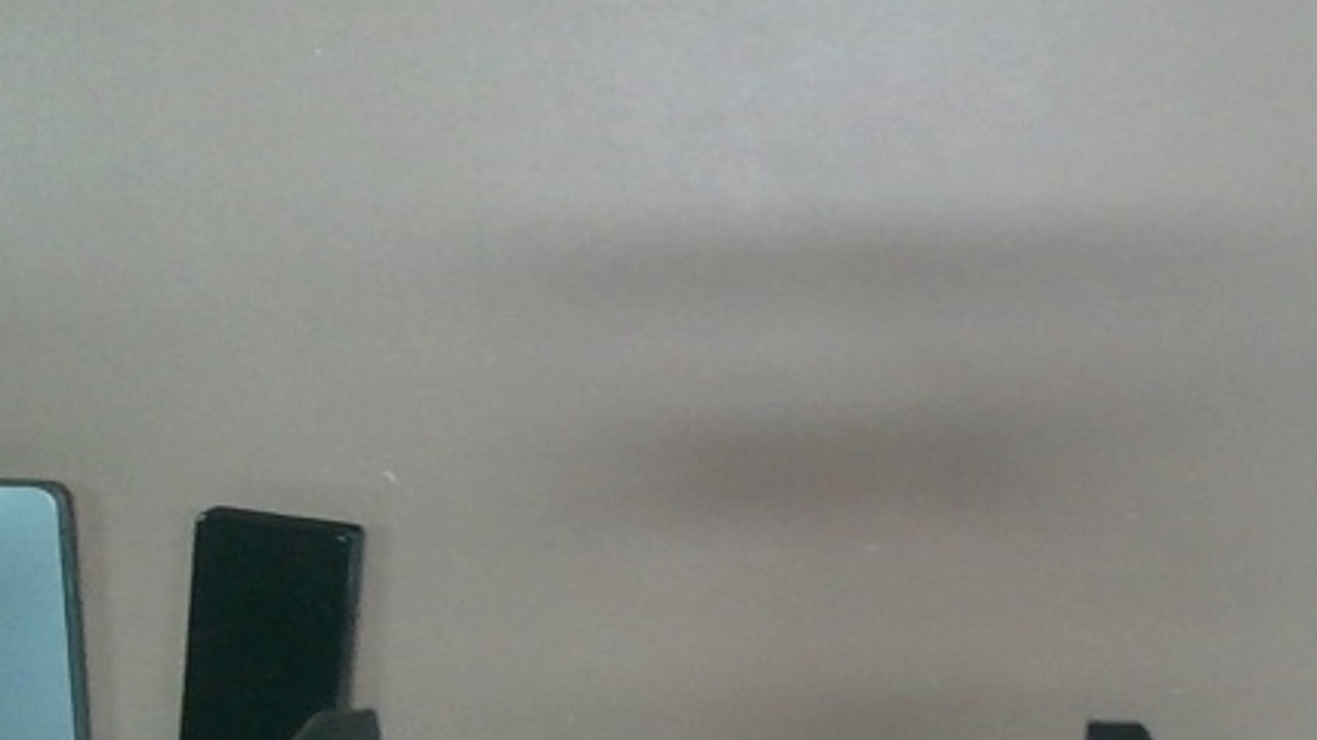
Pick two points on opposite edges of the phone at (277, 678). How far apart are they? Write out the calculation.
Physical size ≈ 7.3 cm
Edge pixels: (186, 672), (349, 684)
Size in pixels = √((349 - 186)² + (684 - 672)²) = 163 px
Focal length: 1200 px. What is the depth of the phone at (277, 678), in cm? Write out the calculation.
Distance = focal length × physical size / size in pixels = 1200 × 7.3 / 163 = 53.7 cm
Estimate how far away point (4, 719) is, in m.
0.535
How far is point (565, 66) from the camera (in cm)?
50.4
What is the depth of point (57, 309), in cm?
51.8
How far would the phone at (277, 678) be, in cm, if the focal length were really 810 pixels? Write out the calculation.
Distance = focal length × physical size / size in pixels = 810 × 7.3 / 163 = 36.3 cm
